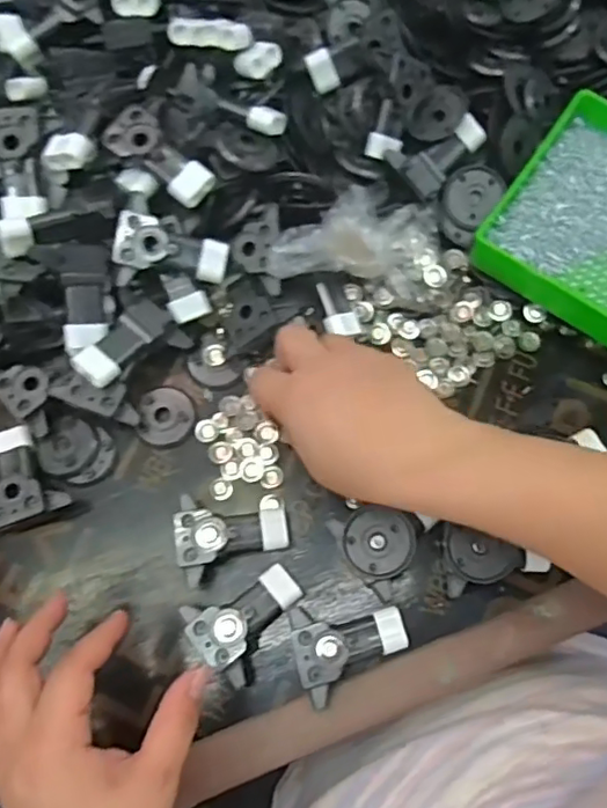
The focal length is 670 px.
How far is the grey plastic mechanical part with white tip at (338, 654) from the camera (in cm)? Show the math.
Opposite edges: (290, 645), (410, 645)
True size ≈ 6.9 cm
Size in pixels = 410 − 290 = 120 px
Depth = focal length × true size / size in pixels = 670 × 6.9 / 120 = 38.5 cm
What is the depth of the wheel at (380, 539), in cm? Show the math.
Opposite edges: (342, 543), (417, 543)
True size ≈ 4.5 cm
Size in pixels = 417 − 342 = 75 px
Depth = focal length × true size / size in pixels = 670 × 4.5 / 75 = 40.2 cm
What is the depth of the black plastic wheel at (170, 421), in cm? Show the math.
Opposite edges: (165, 386), (165, 448)
True size ≈ 4.1 cm
Size in pixels = 448 − 386 = 62 px
Depth = focal length × true size / size in pixels = 670 × 4.1 / 62 = 44.3 cm
